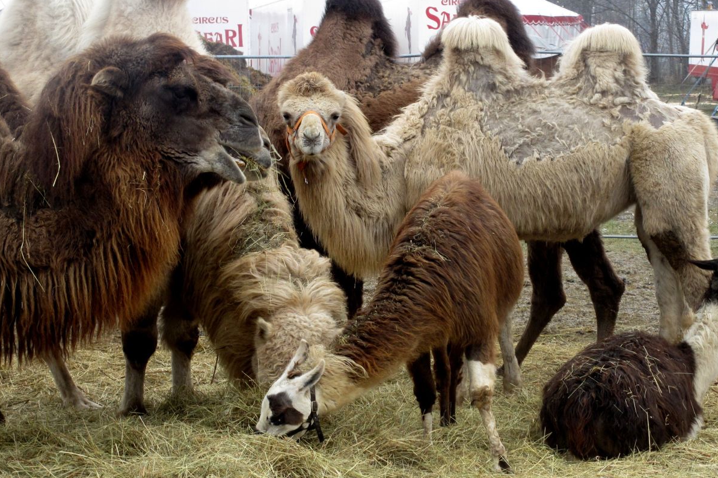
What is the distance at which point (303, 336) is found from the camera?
4.54m

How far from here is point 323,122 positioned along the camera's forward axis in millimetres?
5616

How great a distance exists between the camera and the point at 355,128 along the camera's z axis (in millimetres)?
5850

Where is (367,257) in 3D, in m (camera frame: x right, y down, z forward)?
(0.05, 0.12, 5.94)

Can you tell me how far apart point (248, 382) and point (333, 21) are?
364 cm

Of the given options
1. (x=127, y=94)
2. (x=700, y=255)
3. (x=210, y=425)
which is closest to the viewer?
(x=127, y=94)

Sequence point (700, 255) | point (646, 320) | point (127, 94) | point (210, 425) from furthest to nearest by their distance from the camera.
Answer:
point (646, 320) > point (700, 255) > point (210, 425) > point (127, 94)

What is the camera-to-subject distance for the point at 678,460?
4.67 metres

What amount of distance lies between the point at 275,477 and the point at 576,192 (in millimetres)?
2988

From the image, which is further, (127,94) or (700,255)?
(700,255)

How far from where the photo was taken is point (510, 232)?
5148mm

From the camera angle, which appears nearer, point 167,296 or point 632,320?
point 167,296

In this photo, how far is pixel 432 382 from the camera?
193 inches

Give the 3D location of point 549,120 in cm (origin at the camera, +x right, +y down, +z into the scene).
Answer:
(126, -79, 605)

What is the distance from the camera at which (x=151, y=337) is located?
5.36m

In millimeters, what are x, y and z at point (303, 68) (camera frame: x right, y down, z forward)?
(-437, -1341, 7134)

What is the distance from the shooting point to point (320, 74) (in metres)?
6.40

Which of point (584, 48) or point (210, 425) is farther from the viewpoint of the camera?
point (584, 48)

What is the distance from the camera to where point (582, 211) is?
600 centimetres

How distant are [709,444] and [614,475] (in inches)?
32.0

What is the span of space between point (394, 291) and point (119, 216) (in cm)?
140

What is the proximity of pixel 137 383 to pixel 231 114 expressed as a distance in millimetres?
2033

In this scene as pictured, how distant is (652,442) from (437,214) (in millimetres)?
1627
